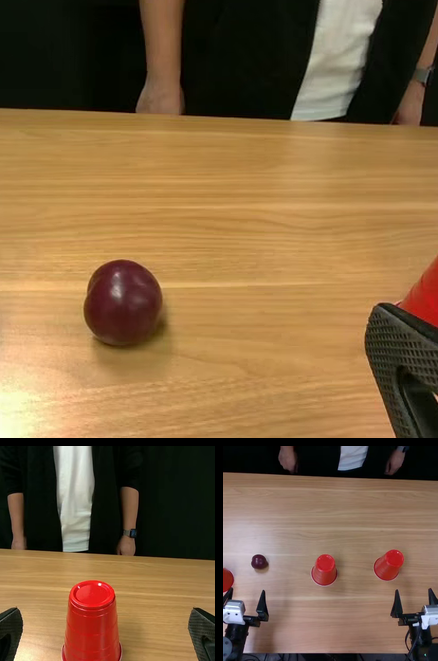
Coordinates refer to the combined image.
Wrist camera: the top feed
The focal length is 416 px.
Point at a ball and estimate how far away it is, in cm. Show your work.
Position in the image: (123, 302)
Endpoints: (123, 259), (123, 346)
Size in the image = 346 - 259 = 87 px
Actual size ≈ 5.3 cm
Distance = focal length · actual size / size in the image = 416 · 5.3 / 87 = 25.3 cm
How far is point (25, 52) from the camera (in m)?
0.632
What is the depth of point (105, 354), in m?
0.260
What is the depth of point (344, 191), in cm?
46.7
